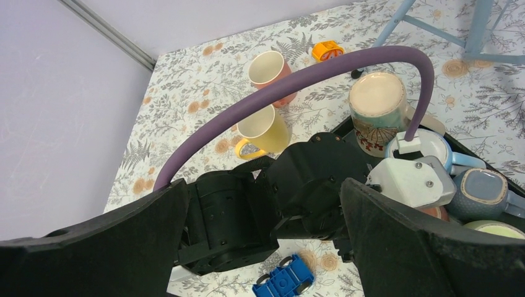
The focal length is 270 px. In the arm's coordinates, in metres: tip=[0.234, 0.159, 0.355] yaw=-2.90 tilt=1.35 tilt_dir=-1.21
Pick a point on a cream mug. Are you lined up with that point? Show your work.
Cream mug: pixel (381, 108)
Where the gripper would land if lowered straight down: (322, 220)
Offset right in the image ≈ 0.067 m
Offset up in the image ≈ 0.162 m
Image right, in the arm's axes = (cos(yaw), sin(yaw)) = (cos(-2.90), sin(-2.90)) = (-0.971, -0.239)
Image up, in the arm's axes = (-sin(yaw), cos(yaw)) = (0.239, -0.971)
Move = offset right · image right + offset up · image up = 0.067 · (-0.971, -0.239) + 0.162 · (0.239, -0.971) = (-0.026, -0.173) m
Goal = tip + move = (0.234, 0.159) + (-0.026, -0.173) = (0.208, -0.014) m
Length of the move = √((-0.026)² + (-0.173)²) = 0.175 m
Lined up (within 0.02 m)? 0.175 ≥ 0.02, so no
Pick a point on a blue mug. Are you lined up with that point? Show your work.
Blue mug: pixel (434, 145)
Where the gripper would land if lowered straight down: (322, 220)
Offset right in the image ≈ 0.120 m
Offset up in the image ≈ 0.112 m
Image right, in the arm's axes = (cos(yaw), sin(yaw)) = (cos(-2.90), sin(-2.90)) = (-0.971, -0.239)
Image up, in the arm's axes = (-sin(yaw), cos(yaw)) = (0.239, -0.971)
Move = offset right · image right + offset up · image up = 0.120 · (-0.971, -0.239) + 0.112 · (0.239, -0.971) = (-0.090, -0.137) m
Goal = tip + move = (0.234, 0.159) + (-0.090, -0.137) = (0.144, 0.022) m
Length of the move = √((-0.090)² + (-0.137)²) = 0.164 m
Lined up (within 0.02 m)? 0.164 ≥ 0.02, so no
